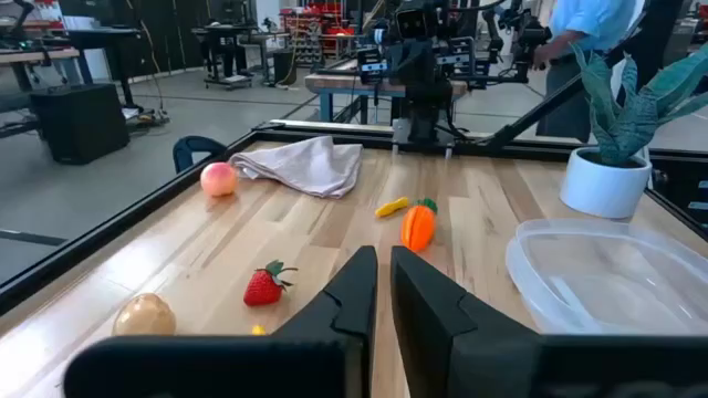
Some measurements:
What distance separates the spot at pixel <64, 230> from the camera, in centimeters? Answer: 211.6 cm
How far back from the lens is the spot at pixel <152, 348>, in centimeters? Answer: 3.4 cm
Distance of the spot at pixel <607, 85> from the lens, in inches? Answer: 18.7 in
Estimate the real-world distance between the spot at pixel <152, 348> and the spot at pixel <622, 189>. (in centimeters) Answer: 58.0 cm
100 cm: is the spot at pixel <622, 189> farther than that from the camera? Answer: no
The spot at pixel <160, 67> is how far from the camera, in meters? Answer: 4.625 m
